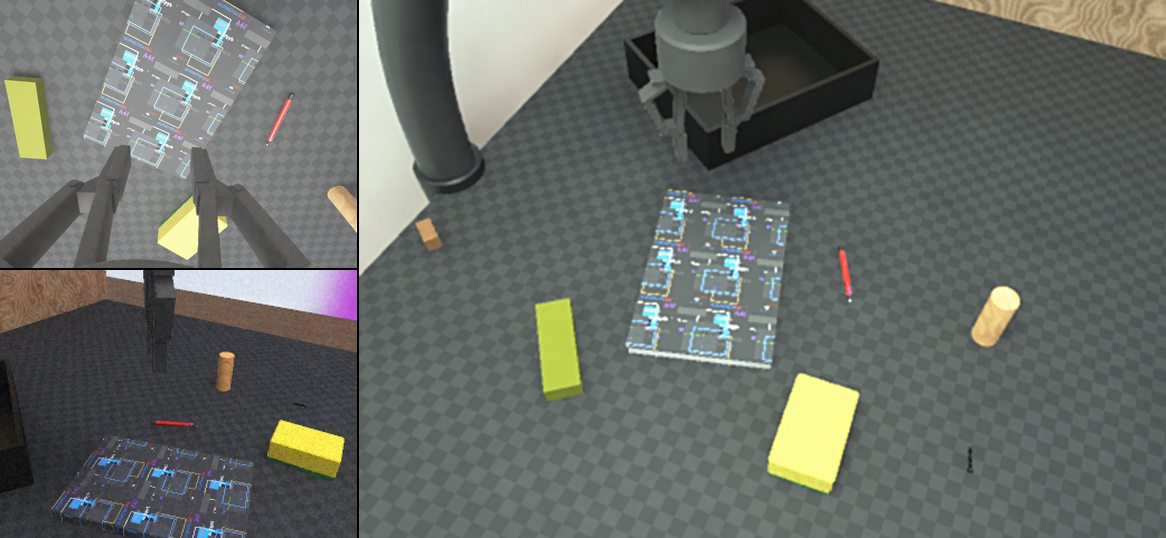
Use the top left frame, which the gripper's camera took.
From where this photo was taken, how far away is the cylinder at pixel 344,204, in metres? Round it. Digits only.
0.40
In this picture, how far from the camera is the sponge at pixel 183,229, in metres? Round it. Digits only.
0.42
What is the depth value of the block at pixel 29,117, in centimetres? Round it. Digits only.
35
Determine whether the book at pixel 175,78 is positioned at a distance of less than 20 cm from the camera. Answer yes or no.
No
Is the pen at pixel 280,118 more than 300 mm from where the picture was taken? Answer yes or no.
Yes
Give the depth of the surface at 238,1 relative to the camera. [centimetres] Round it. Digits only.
32
